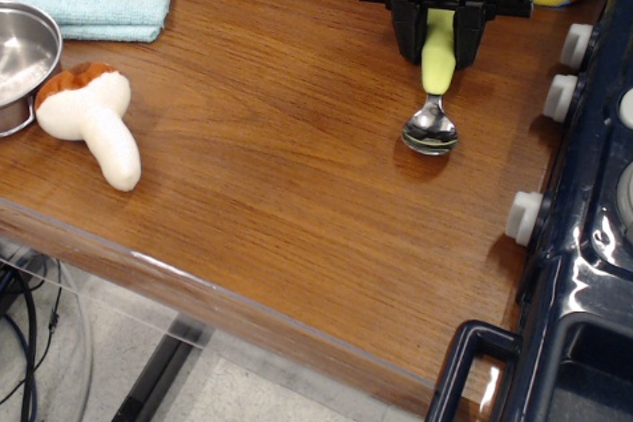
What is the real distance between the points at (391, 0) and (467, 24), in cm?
4.6
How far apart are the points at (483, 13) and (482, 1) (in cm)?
0.7
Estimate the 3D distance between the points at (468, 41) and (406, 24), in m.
0.038
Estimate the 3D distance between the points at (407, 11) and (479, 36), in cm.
4.4
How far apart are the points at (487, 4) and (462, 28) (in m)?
0.021
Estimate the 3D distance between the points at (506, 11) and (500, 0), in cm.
0.7
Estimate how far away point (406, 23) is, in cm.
48.4
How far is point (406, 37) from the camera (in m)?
0.492
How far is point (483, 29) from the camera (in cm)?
46.9
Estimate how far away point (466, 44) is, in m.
0.479
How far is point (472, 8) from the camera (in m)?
0.460
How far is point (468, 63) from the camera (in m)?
0.489
